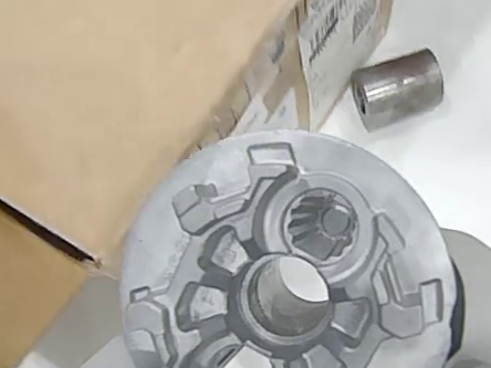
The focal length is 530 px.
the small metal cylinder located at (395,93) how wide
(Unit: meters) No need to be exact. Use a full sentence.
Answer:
Edge to edge, the small metal cylinder located at (395,93) spans 0.04 m.
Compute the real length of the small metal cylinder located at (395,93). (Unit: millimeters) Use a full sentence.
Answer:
In the real world, the longest dimension of the small metal cylinder located at (395,93) is about 59 mm.
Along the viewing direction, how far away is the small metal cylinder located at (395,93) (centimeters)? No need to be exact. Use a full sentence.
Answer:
The small metal cylinder located at (395,93) is at a depth of 33 cm.
